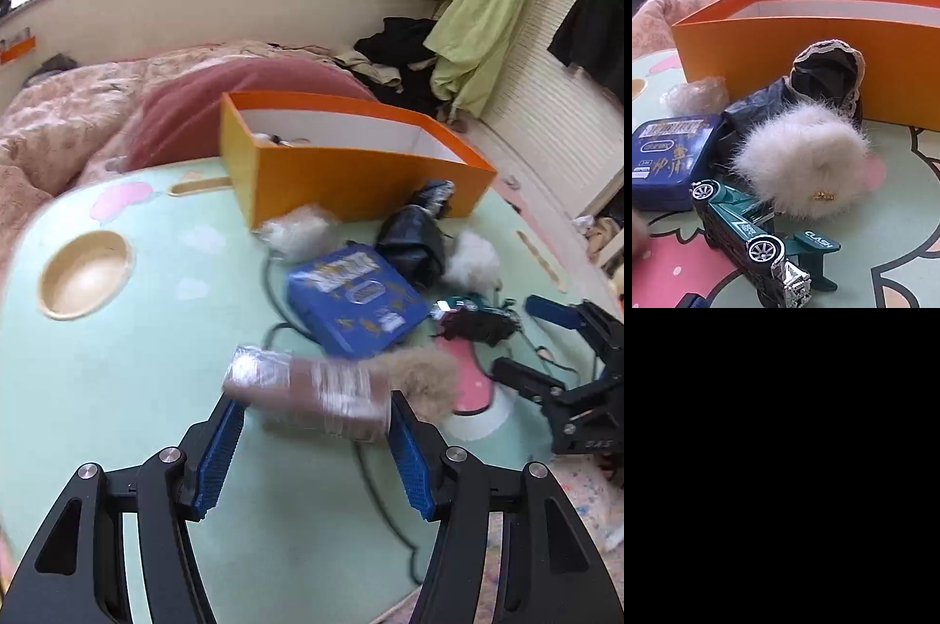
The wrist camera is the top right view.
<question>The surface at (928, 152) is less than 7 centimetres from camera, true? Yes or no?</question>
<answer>no</answer>
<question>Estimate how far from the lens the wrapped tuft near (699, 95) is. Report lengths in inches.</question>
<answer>8.4 inches</answer>
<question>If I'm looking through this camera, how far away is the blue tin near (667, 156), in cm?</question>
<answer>17.0 centimetres</answer>
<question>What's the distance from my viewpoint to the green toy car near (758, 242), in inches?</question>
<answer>4.2 inches</answer>
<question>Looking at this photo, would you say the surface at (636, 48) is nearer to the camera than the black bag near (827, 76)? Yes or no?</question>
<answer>no</answer>
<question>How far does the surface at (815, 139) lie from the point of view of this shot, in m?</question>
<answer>0.127 metres</answer>
